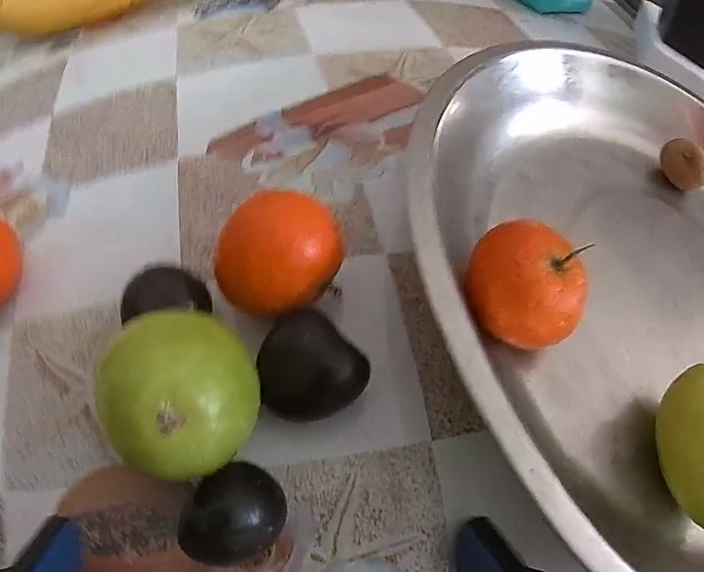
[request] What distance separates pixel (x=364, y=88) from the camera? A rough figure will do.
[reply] 8 inches.
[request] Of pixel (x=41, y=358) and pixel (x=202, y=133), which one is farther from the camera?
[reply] Pixel (x=202, y=133).
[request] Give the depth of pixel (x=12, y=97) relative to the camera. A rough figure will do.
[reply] 8 inches.
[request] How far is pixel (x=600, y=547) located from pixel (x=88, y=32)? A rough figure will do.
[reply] 14 inches.
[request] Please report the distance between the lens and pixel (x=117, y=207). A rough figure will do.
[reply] 6 inches.
